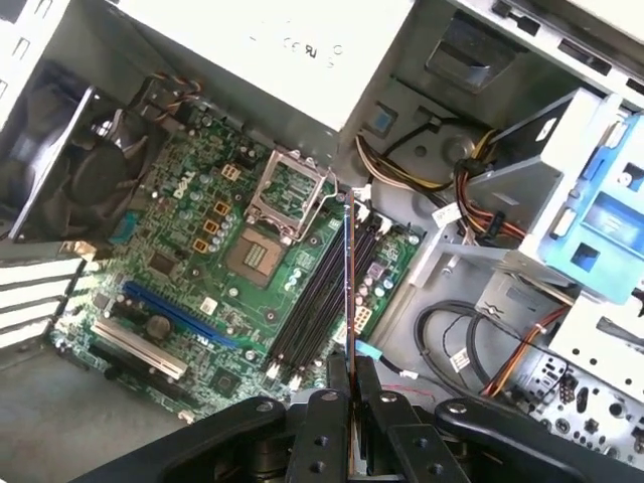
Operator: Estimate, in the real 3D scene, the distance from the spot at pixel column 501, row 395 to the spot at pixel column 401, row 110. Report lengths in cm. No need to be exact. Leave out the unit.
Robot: 25
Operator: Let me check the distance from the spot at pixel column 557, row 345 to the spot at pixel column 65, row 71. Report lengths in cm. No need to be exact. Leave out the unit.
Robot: 29
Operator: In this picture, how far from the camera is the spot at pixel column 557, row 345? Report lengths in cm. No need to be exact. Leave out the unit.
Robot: 20
